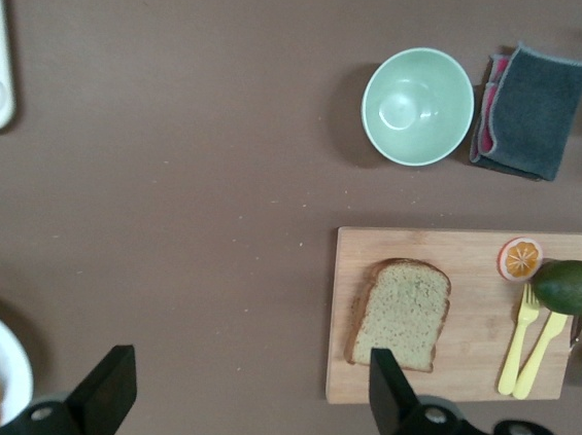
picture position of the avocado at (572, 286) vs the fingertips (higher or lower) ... higher
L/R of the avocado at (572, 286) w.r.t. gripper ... right
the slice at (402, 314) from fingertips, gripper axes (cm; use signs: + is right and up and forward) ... [+16, -10, +31]
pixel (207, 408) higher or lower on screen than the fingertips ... lower
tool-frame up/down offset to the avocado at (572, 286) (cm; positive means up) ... -6
